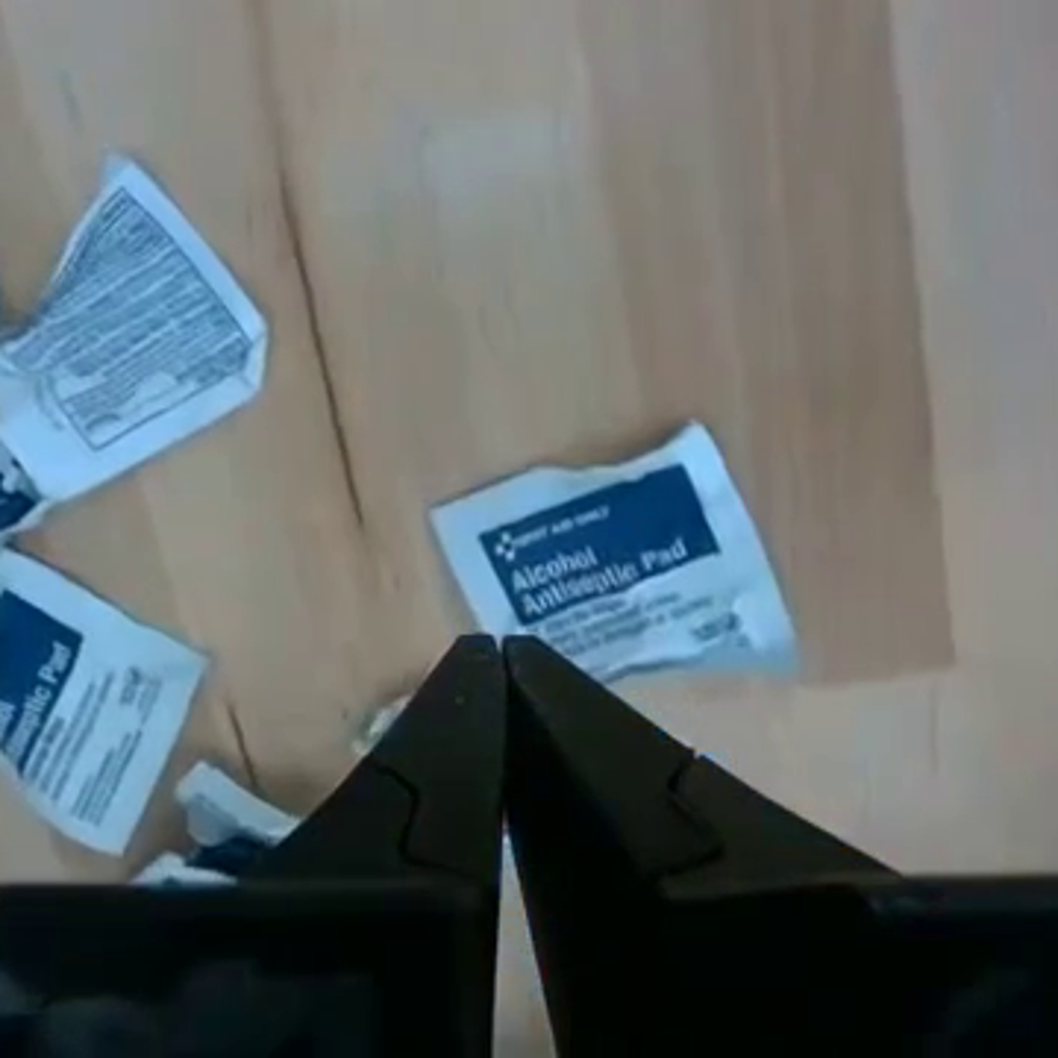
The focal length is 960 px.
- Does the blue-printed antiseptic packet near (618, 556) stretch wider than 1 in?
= Yes
